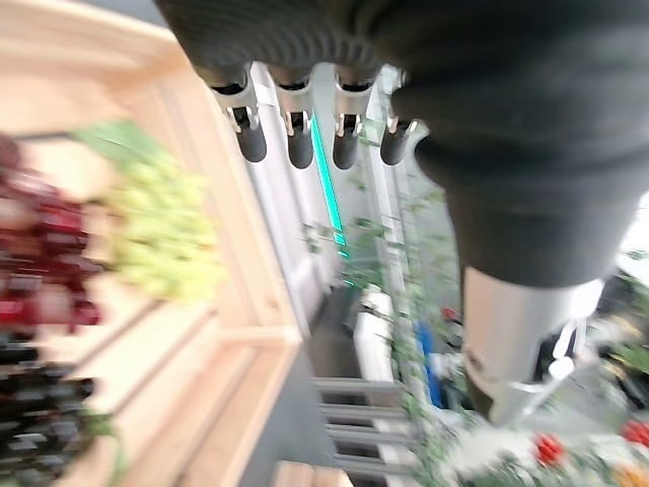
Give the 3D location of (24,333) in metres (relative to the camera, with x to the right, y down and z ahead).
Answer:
(-0.201, 0.047, 0.207)

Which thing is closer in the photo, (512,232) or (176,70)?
(512,232)

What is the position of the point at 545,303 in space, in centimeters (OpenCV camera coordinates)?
(6.1, 1.2, 9.1)

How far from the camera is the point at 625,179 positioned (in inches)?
2.25

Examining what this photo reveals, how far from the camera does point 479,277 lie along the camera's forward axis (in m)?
0.097

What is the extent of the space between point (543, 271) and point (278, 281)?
0.350 m

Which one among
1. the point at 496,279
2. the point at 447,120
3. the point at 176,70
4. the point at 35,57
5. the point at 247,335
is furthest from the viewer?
the point at 247,335

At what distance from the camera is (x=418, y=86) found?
58 millimetres

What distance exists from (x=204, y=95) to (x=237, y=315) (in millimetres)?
266

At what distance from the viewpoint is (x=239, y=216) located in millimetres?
386

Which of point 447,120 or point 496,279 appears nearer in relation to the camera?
point 447,120

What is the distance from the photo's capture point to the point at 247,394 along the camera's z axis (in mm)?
356

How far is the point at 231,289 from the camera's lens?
41.7 centimetres

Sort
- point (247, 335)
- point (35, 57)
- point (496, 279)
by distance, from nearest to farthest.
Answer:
point (496, 279), point (35, 57), point (247, 335)

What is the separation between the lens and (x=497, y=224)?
7.2cm

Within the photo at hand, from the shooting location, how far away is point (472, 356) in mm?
132

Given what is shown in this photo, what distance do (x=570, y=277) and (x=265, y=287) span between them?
356mm

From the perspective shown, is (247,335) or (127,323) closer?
(127,323)

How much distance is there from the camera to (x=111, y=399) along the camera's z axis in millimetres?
298

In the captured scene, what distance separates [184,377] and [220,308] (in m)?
0.094

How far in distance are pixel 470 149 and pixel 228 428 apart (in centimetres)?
35.2

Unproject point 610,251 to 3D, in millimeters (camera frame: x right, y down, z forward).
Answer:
(68, -2, 78)

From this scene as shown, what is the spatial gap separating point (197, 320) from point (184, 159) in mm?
196
